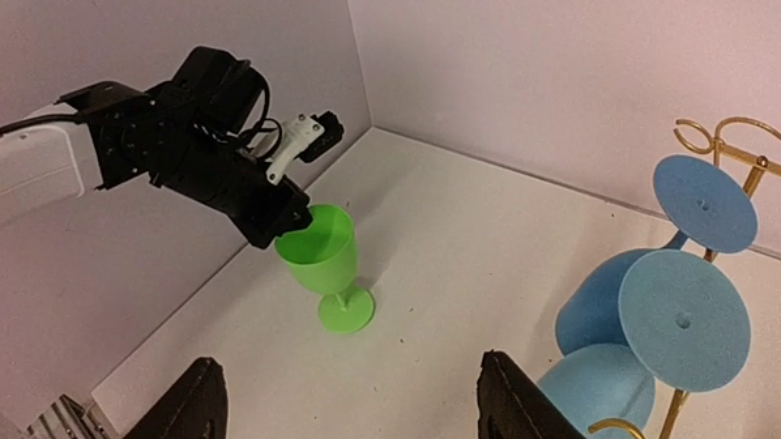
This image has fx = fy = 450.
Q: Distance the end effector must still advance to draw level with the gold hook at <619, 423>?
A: 1.2 cm
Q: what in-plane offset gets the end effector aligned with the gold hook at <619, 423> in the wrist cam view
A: right 10.8 cm, then down 7.0 cm
